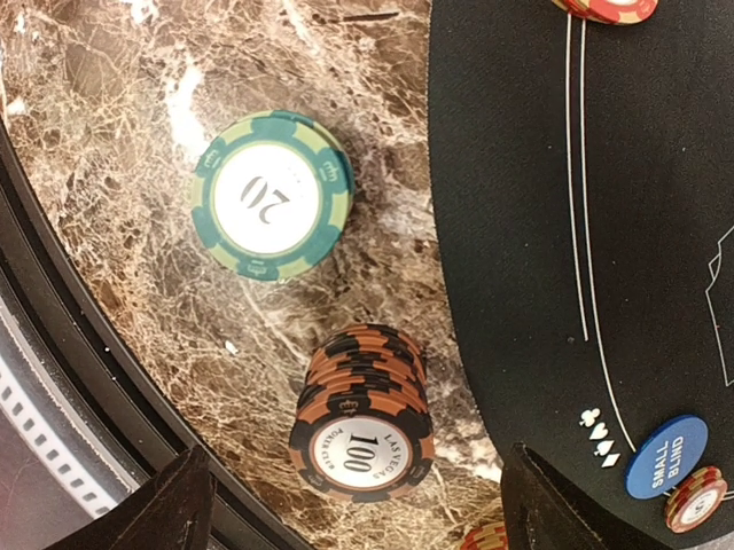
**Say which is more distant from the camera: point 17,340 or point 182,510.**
point 17,340

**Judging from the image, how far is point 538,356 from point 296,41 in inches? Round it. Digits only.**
5

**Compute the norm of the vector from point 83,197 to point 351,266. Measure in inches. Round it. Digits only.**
4

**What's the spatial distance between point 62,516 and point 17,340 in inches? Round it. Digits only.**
5

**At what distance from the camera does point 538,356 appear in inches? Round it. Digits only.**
5

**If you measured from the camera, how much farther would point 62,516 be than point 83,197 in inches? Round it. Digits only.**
2

